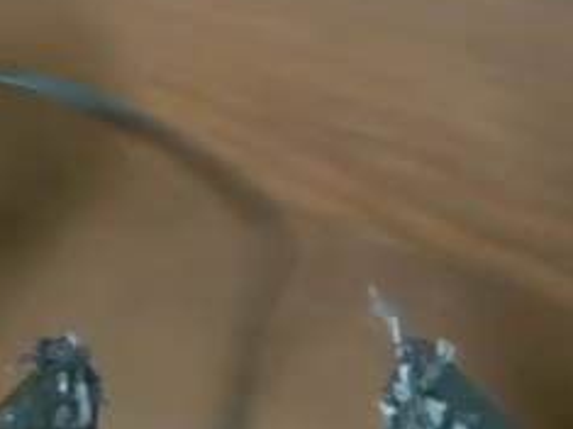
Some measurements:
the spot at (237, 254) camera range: 0.382 m.
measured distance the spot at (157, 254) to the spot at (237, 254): 0.039 m.
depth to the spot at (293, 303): 0.368 m.
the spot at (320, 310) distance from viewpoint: 0.367 m.
